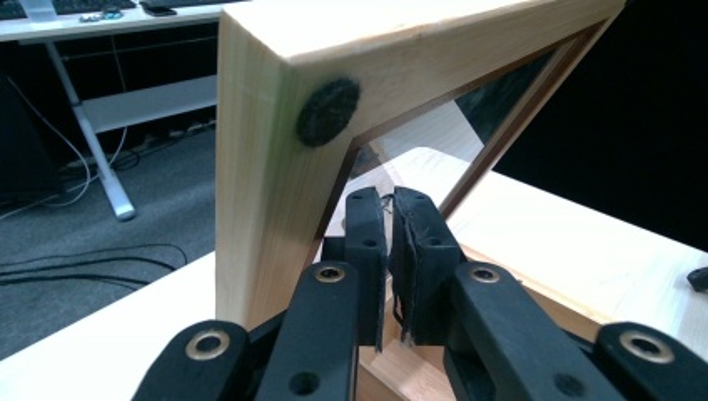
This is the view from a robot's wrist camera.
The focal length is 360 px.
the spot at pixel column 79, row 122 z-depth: 1.503 meters
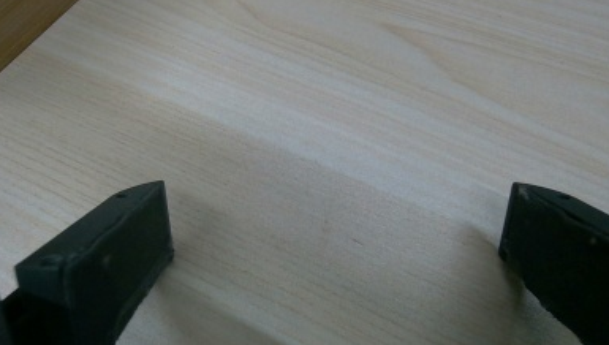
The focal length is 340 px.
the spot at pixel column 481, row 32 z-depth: 0.143 meters
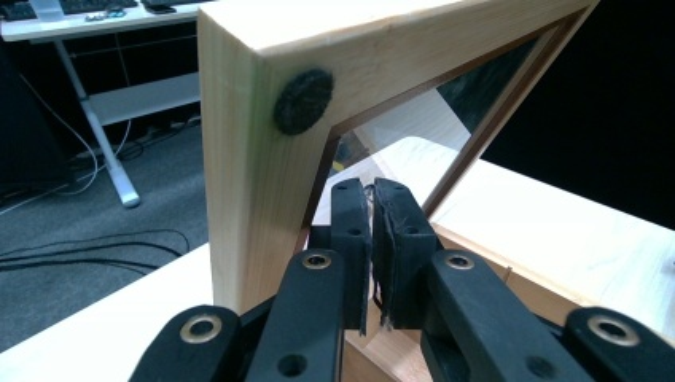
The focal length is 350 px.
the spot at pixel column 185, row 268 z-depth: 0.392 meters
